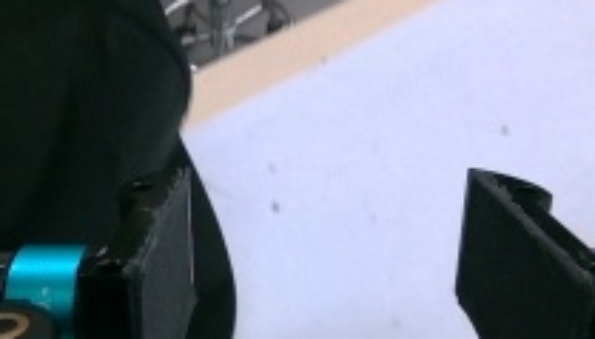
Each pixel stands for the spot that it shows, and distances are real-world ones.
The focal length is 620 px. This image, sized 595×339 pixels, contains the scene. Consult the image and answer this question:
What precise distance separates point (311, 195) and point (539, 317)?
11.76 inches

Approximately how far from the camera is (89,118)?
166 millimetres

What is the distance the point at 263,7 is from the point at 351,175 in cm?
117.1

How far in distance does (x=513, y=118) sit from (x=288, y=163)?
159 millimetres

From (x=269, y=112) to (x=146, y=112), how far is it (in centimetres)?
25.5

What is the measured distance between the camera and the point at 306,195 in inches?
14.96

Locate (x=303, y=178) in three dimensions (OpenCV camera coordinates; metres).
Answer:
(0.003, 0.006, 0.390)

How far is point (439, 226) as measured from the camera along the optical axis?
1.193ft

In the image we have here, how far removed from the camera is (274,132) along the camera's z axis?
1.376 feet

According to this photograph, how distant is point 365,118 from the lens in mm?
429

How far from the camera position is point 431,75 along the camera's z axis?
46.2 centimetres

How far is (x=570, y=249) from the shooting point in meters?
0.080

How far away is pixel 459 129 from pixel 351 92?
0.264 feet

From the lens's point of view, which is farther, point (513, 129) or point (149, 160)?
point (513, 129)

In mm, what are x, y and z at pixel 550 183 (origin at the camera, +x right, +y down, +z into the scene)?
(156, 9, 387)

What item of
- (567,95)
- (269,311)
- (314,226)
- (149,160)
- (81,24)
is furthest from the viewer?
(567,95)

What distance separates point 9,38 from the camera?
148mm

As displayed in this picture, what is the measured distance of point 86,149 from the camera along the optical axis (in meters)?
0.167

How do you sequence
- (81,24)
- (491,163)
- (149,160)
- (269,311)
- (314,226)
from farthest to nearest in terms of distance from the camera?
(491,163) > (314,226) > (269,311) > (149,160) > (81,24)

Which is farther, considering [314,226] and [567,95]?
[567,95]

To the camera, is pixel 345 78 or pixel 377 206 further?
pixel 345 78

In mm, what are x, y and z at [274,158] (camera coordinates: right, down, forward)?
(-15, -7, 402)

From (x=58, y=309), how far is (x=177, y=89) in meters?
0.128
